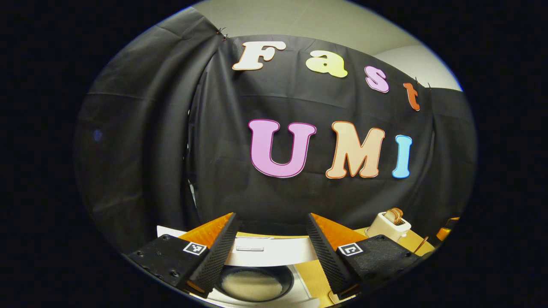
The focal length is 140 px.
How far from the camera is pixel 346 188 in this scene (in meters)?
0.57

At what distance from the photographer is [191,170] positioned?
1.914 feet

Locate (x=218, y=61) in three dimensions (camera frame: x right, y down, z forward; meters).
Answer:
(-0.329, -0.644, 0.584)

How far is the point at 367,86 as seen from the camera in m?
0.53

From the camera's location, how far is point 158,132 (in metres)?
0.40

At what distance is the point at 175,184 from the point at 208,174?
0.17 m

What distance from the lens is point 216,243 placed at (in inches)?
3.08

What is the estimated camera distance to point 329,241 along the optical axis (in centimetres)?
8.3

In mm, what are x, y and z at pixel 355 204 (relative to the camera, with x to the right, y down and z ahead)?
(429, 288, 578)

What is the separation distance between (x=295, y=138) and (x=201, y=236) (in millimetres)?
530

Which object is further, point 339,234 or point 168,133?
point 168,133

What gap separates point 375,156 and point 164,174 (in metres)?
0.98

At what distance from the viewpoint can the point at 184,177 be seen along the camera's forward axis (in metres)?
0.56

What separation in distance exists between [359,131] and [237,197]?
68.2cm

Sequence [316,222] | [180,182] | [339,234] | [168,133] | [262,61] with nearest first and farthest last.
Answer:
[339,234], [316,222], [168,133], [180,182], [262,61]

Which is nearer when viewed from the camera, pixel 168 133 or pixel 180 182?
pixel 168 133

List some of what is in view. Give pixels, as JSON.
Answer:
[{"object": "dark round pot", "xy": [254, 282]}]

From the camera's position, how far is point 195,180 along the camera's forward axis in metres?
0.59
